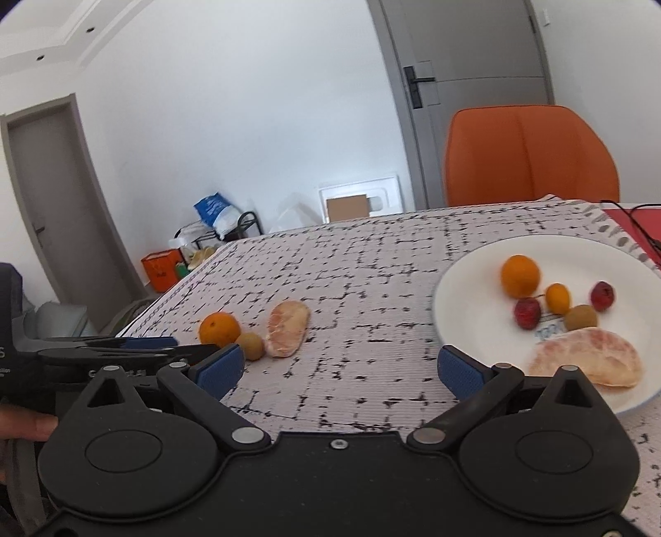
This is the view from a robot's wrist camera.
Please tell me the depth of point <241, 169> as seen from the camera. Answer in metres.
1.84 m
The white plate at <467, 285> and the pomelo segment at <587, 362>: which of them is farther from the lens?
the white plate
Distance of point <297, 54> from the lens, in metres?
1.40 m
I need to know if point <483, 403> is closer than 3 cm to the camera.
nope
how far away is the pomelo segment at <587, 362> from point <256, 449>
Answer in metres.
0.20 m
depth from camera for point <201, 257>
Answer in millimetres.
2027 mm
